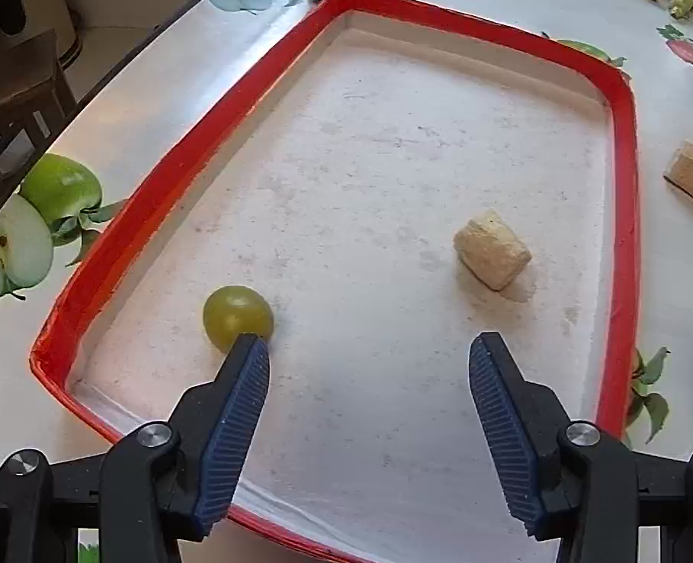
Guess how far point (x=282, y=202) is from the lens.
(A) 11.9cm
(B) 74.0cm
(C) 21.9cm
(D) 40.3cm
C
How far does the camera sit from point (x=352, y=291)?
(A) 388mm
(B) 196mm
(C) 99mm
B
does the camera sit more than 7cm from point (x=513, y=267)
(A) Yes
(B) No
A
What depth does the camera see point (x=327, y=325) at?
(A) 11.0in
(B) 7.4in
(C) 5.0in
B
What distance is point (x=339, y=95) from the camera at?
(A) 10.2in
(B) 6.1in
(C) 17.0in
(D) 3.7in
A
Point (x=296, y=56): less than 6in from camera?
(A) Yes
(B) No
B
